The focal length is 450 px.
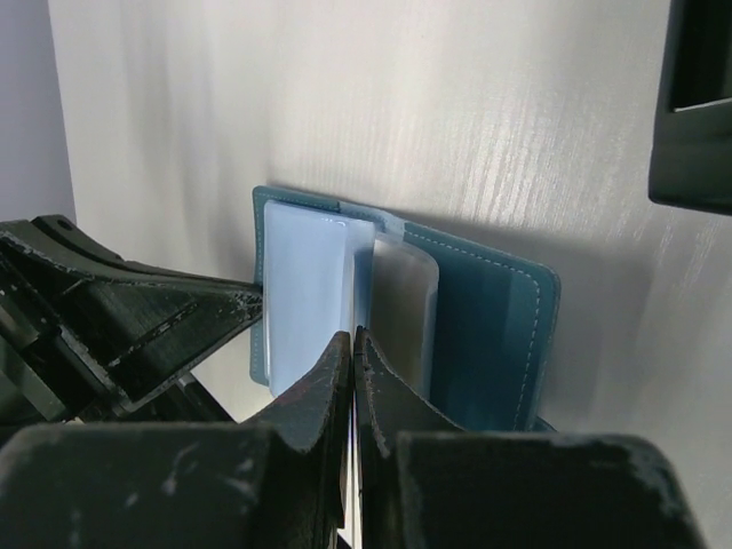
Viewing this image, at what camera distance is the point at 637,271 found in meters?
0.109

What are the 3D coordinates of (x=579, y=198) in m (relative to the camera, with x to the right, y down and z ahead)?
(0.056, -0.021, 0.117)

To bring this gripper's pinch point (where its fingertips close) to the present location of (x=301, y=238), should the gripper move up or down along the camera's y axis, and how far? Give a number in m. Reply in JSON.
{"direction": "up", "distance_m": 0.036}

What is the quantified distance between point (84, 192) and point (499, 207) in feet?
1.682

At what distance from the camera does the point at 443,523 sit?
0.030 meters

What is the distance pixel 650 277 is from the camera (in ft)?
0.353

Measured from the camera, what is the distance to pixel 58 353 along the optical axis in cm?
19.8

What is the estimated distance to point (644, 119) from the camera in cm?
10.3

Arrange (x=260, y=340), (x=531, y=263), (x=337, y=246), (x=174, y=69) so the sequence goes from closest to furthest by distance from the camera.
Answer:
(x=531, y=263) → (x=337, y=246) → (x=260, y=340) → (x=174, y=69)

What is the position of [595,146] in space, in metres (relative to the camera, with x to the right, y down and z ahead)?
(0.057, -0.033, 0.111)

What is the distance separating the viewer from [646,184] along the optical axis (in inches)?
4.13

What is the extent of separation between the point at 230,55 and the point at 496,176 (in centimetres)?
16.4

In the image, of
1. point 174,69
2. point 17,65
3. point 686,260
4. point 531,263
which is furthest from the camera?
point 17,65

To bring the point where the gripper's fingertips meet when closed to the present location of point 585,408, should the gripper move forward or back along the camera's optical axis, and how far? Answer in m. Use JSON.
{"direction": "back", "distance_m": 0.024}

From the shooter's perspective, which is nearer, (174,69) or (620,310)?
(620,310)

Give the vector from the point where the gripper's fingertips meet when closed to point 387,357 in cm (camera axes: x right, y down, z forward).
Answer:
(1.1, 0.8, 1.3)

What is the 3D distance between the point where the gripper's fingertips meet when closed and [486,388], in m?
0.045

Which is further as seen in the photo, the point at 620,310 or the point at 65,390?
the point at 65,390

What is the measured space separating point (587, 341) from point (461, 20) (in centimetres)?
9.9

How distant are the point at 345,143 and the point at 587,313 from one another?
0.354ft

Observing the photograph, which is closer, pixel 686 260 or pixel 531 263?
pixel 686 260

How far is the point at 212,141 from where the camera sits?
254 millimetres

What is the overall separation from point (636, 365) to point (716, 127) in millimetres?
69

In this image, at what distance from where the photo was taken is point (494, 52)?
4.95 inches

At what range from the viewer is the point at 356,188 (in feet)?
0.579

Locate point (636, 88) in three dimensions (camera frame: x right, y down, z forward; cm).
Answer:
(6.3, -4.4, 10.3)
